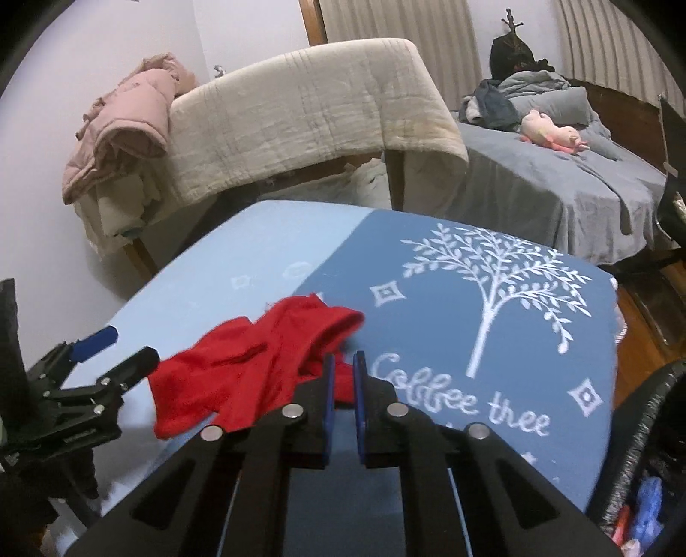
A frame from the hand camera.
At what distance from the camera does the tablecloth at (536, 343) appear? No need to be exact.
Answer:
About 0.16 m.
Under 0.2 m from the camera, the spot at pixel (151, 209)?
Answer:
No.
